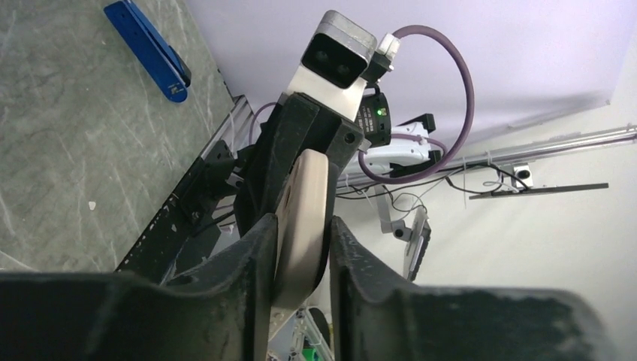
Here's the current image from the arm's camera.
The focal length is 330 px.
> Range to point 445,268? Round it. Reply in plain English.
Somewhere near 129 cm.
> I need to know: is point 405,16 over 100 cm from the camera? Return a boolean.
False
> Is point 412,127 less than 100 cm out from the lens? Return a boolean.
True
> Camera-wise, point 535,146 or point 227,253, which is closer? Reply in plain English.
point 227,253
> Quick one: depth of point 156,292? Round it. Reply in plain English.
Estimated at 4 cm.
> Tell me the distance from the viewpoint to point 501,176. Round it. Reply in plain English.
About 80 cm from the camera.
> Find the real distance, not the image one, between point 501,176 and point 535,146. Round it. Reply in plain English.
approx 11 cm
